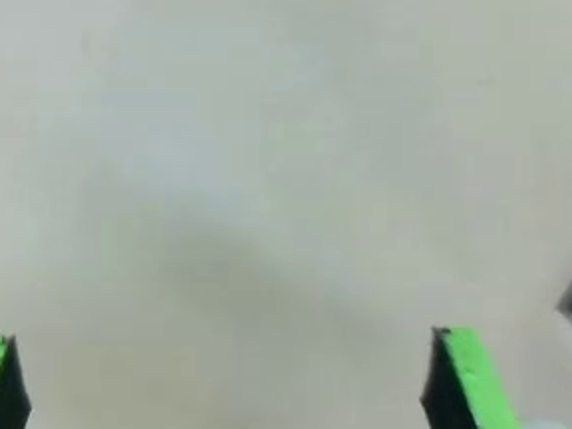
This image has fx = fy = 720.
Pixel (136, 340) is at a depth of 324 millimeters.
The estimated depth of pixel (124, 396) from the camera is 324 millimeters.
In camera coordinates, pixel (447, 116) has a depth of 357 millimeters.
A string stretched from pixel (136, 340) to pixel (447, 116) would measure 187 millimeters.
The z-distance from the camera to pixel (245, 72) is 331 millimeters.
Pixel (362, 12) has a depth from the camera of 344 millimeters.
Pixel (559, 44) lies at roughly 373 millimeters from the camera.
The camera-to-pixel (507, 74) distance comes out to 365 millimeters.
